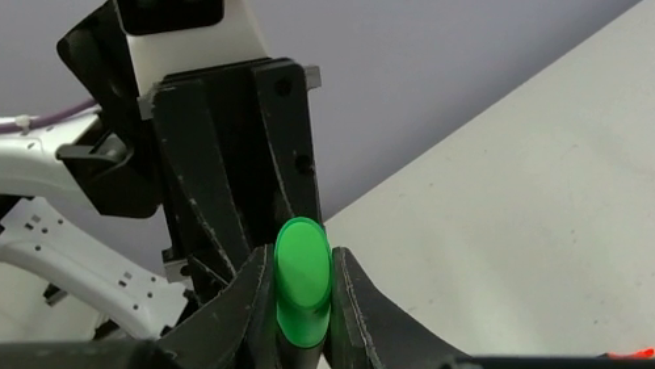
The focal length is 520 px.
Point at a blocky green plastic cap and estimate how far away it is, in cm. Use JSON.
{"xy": [302, 247], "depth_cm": 13.4}
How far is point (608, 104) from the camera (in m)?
0.578
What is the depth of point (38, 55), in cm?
68.6
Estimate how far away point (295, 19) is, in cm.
69.8
